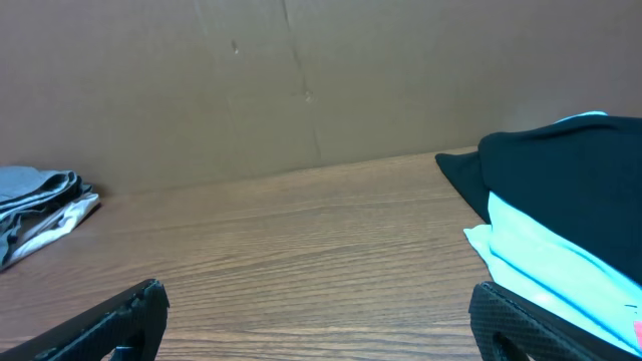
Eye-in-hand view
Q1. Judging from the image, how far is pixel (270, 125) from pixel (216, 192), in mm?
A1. 170 mm

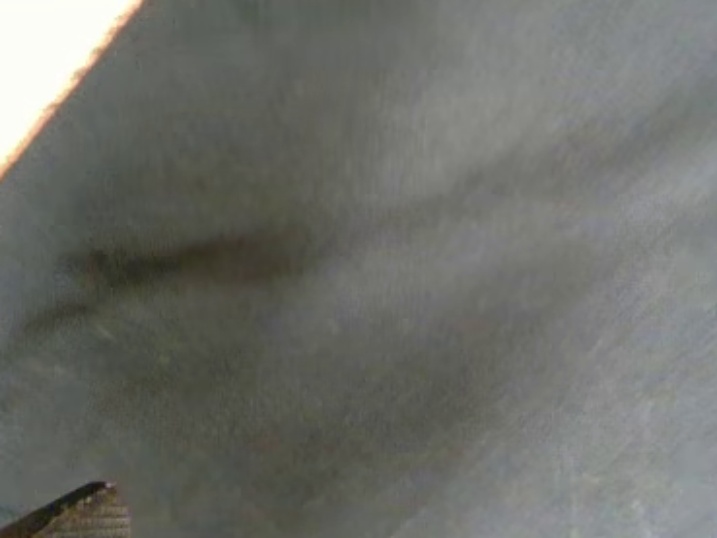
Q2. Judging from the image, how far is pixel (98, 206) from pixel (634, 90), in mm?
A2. 150 mm

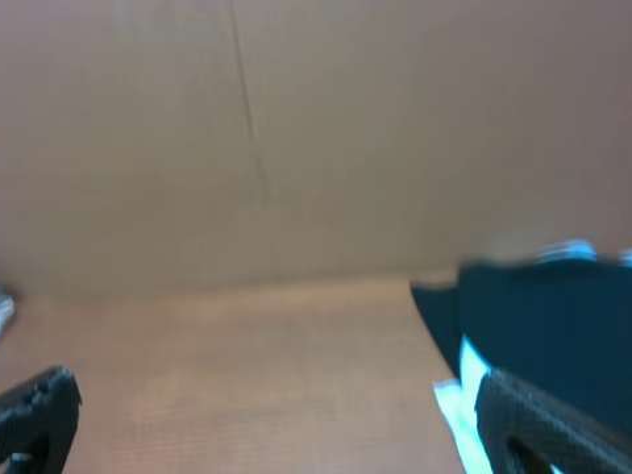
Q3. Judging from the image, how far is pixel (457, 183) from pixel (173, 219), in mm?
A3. 446 mm

